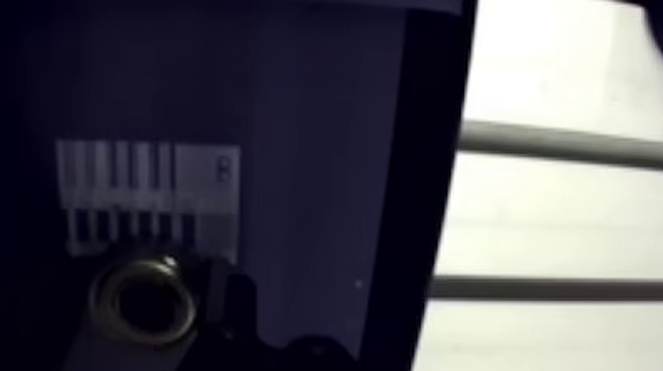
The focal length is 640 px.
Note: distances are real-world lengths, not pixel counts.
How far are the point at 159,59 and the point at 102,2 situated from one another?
0.82 inches

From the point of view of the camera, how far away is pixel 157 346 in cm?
17.5

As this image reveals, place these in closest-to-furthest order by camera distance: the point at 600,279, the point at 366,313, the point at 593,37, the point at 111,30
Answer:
the point at 111,30 → the point at 593,37 → the point at 366,313 → the point at 600,279

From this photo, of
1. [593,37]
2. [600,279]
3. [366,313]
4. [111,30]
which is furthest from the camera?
[600,279]

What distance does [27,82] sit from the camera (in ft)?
0.502

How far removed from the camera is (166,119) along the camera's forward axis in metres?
0.161

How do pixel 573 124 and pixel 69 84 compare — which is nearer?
pixel 69 84

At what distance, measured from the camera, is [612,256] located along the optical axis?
0.202 metres

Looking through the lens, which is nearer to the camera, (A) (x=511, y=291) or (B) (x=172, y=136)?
(B) (x=172, y=136)

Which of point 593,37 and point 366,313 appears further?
point 366,313

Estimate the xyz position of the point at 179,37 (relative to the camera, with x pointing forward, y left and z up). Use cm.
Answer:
(15.4, 3.7, 3.7)

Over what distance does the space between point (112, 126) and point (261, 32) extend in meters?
0.046

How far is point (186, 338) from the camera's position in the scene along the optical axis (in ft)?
0.584

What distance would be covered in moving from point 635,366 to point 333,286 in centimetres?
13.2

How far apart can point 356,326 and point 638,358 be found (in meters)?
0.119

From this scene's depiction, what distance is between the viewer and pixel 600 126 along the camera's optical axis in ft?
0.597

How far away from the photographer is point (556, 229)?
0.195 m

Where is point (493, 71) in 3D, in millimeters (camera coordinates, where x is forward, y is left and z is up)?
(172, -45, 32)

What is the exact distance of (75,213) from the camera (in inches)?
6.64

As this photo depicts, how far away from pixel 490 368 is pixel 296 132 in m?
0.112

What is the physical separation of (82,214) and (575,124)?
145mm

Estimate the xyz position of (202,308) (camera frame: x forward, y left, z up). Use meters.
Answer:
(0.162, 0.033, -0.032)

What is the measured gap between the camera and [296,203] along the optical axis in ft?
0.574
